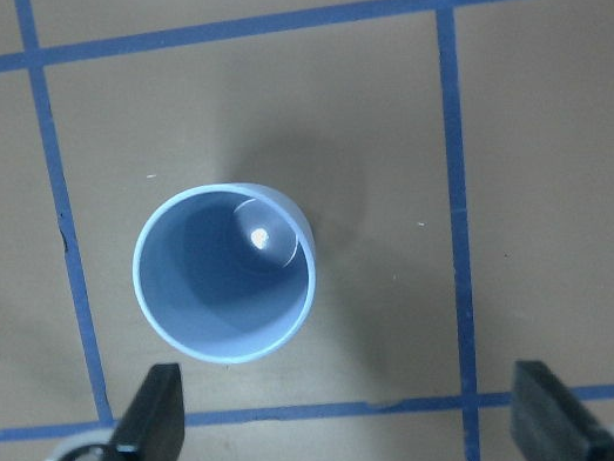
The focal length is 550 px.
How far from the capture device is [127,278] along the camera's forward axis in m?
0.344

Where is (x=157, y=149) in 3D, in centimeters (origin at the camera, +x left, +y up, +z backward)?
(8.9, 4.8, -32.9)

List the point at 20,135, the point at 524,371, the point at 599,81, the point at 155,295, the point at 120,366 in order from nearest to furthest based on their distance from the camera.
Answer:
1. the point at 524,371
2. the point at 155,295
3. the point at 599,81
4. the point at 20,135
5. the point at 120,366

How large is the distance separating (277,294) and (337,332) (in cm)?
5.6

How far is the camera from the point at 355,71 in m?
0.312

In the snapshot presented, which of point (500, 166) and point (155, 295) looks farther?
point (500, 166)

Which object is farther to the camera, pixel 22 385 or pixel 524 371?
pixel 22 385

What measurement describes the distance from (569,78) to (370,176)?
12.1 cm

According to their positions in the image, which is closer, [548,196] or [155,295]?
[155,295]

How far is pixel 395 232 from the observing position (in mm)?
326

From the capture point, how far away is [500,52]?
0.998 feet

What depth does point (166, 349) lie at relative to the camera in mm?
351

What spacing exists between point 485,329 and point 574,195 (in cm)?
9.3

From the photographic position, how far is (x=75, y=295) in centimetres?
34.9

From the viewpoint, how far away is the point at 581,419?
4.38 inches

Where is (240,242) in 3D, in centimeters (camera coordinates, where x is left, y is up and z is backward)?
(4.1, -0.8, -33.4)

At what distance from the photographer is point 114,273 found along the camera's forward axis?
1.130 ft

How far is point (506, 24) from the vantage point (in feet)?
0.989

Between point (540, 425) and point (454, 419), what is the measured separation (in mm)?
234

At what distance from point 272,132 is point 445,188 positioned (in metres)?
0.106

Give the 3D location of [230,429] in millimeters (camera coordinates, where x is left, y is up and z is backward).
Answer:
(50, -130, -357)

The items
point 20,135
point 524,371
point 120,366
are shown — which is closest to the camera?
point 524,371

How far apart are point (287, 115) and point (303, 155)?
2.5 centimetres
